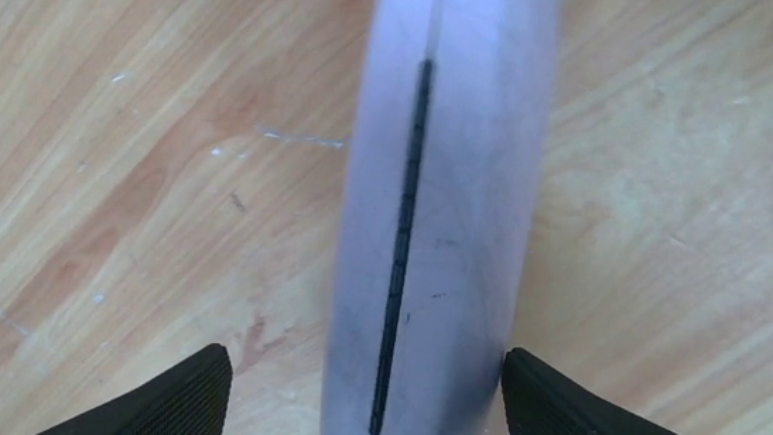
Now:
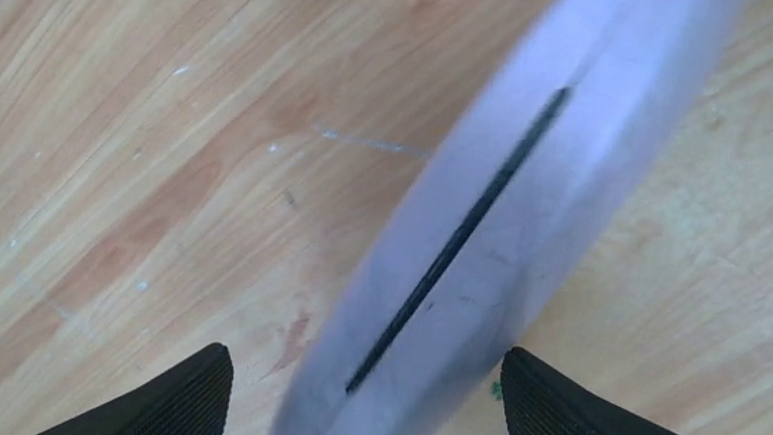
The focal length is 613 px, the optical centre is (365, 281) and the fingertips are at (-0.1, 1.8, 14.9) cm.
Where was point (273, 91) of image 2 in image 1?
[212, 93]
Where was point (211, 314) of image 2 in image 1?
[168, 323]
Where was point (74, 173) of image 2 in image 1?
[21, 188]
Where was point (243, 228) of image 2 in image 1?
[193, 234]
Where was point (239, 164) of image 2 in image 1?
[184, 170]
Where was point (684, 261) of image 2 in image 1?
[634, 243]
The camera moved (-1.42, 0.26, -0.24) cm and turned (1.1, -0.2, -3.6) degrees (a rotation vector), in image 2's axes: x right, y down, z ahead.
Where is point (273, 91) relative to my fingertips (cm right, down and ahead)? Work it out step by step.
Same point in image 1: (212, 93)
Lens distortion: small
Corrected for the turn = (212, 93) rotated by (-1.1, 0.2, 3.6) degrees = (227, 97)
Disparity in x = 227 - 273 = -46 px
Pixels from centre = 227 - 365 = -138 px
Depth = (focal length * move right - pixels from centre * move ahead) / disparity = (613 * (-1.42) - (-138) * (-0.24)) / (-46) = (-870.46 - 33.12) / (-46) = -903.58 / (-46) = 19.6 cm
Right of the camera = (x - centre x) * depth / focal length = (273 - 365) * 19.6 / 613 = -2.9 cm
Down from the camera = (y - centre y) * depth / focal length = (91 - 281) * 19.6 / 613 = -6.1 cm
From the fingertips = (right, down, depth) - fingertips = (-2.9, -6.1, 19.6) - (-0.1, 1.8, 14.9) = (-2.8, -7.9, 4.7) cm
Between the fingers? no
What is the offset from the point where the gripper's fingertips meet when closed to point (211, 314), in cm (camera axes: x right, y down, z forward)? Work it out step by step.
Same point in image 1: (168, 323)
Lens distortion: small
Corrected for the turn = (168, 323) rotated by (-1.1, 0.2, 3.6) degrees = (167, 322)
Disparity in x = 167 - 211 = -44 px
Pixels from centre = 167 - 365 = -198 px
Depth = (focal length * move right - pixels from centre * move ahead) / disparity = (613 * (-1.42) - (-198) * (-0.24)) / (-44) = (-870.46 - 47.52) / (-44) = -917.98 / (-44) = 20.9 cm
Right of the camera = (x - centre x) * depth / focal length = (211 - 365) * 20.9 / 613 = -5.3 cm
Down from the camera = (y - centre y) * depth / focal length = (314 - 281) * 20.9 / 613 = 1.1 cm
From the fingertips = (right, down, depth) - fingertips = (-5.3, 1.1, 20.9) - (-0.1, 1.8, 14.9) = (-5.2, -0.7, 6.0) cm
Between the fingers? no
